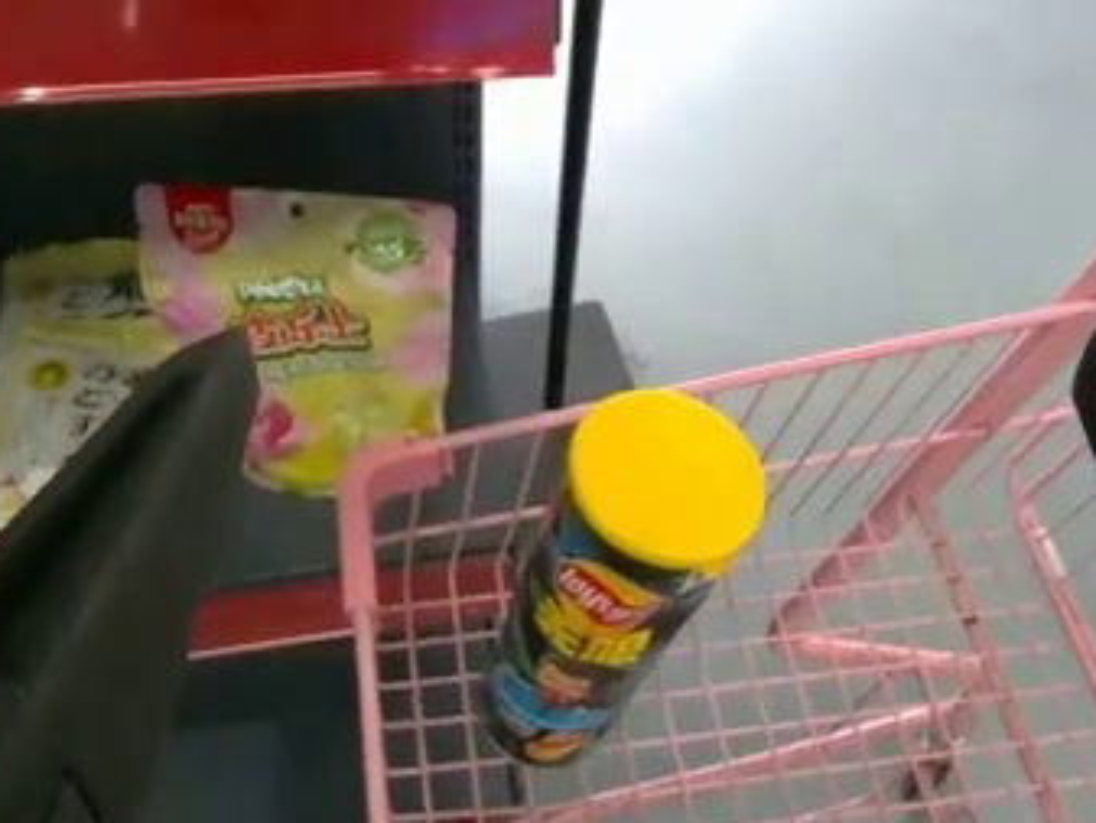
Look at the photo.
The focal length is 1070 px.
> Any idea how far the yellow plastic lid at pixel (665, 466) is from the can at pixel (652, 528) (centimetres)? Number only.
2.2
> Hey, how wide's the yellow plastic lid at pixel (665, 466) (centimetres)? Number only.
6.6
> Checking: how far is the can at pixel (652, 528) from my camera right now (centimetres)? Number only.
33.7
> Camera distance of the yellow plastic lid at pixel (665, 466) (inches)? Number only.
13.7
